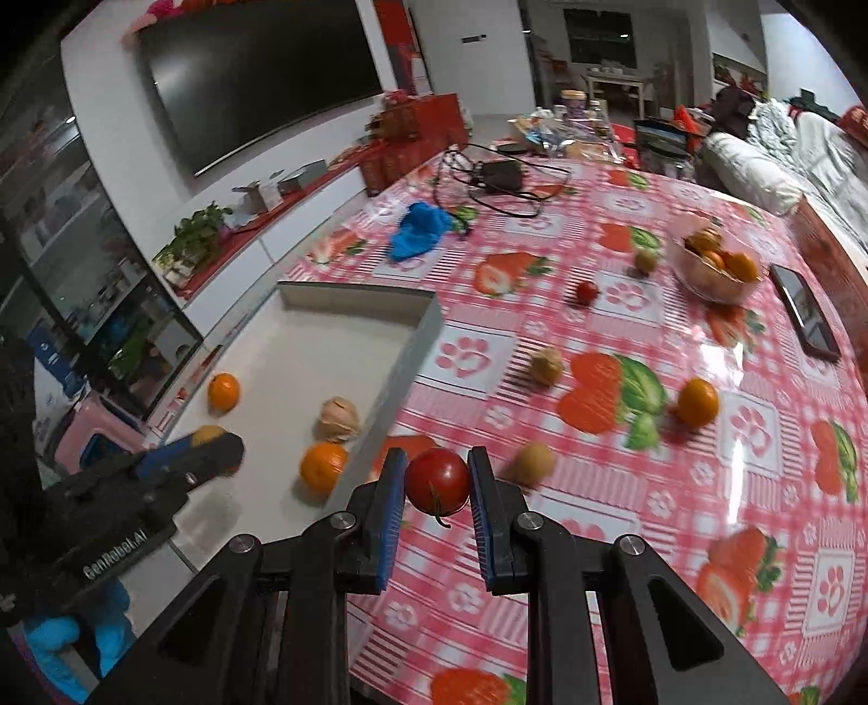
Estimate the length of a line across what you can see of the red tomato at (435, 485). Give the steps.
Actual size ≈ 2.4 cm
Edge pixels: (418, 510), (458, 454)
Size in pixels = √((458 - 418)² + (510 - 454)²) = 69 px
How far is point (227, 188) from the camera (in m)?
1.384
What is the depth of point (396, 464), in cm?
10.6
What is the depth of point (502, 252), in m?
0.362
